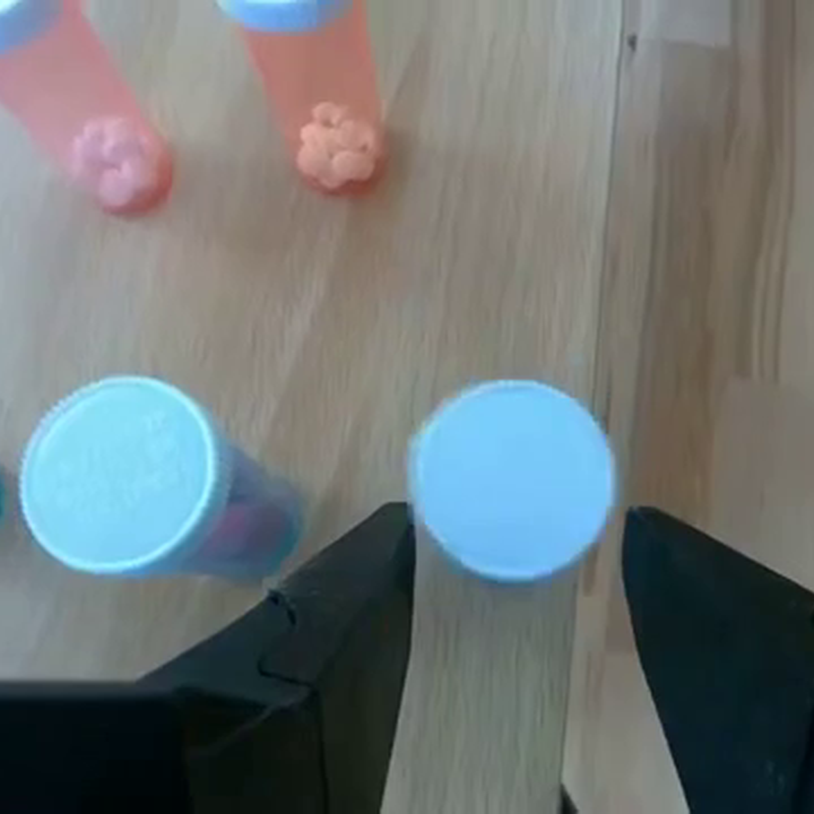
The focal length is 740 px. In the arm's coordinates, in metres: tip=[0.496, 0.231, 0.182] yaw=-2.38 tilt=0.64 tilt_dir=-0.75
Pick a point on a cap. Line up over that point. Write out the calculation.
Cap: pixel (514, 478)
Spot straight below the gripper: (534, 540)
Error right in the image ≈ -0.003 m
Error up in the image ≈ 0.007 m
Image right, in the arm's axes = (cos(yaw), sin(yaw)) = (cos(-2.38), sin(-2.38)) = (-0.724, -0.690)
Image up, in the arm's axes = (-sin(yaw), cos(yaw)) = (0.690, -0.724)
Move = error right × image right + error up × image up = -0.003 × (-0.724, -0.690) + 0.007 × (0.690, -0.724) = (0.007, -0.003) m
Target = tip + move = (0.496, 0.231) + (0.007, -0.003) = (0.503, 0.228) m
Distance to move = √(0.007² + (-0.003)²) = 0.008 m
Lined up already (within 0.02 m)? 0.008 < 0.02, so yes
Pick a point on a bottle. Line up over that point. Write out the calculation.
Bottle: pixel (26, 46)
Spot straight below the gripper: (534, 540)
Error right in the image ≈ -0.084 m
Error up in the image ≈ 0.081 m
Image right, in the arm's axes = (cos(yaw), sin(yaw)) = (cos(-2.38), sin(-2.38)) = (-0.724, -0.690)
Image up, in the arm's axes = (-sin(yaw), cos(yaw)) = (0.690, -0.724)
Move = error right × image right + error up × image up = -0.084 × (-0.724, -0.690) + 0.081 × (0.690, -0.724) = (0.117, -0.001) m
Target = tip + move = (0.496, 0.231) + (0.117, -0.001) = (0.613, 0.230) m
Distance to move = √(0.117² + (-0.001)²) = 0.117 m
Lined up already (within 0.02 m)? 0.117 ≥ 0.02, so no
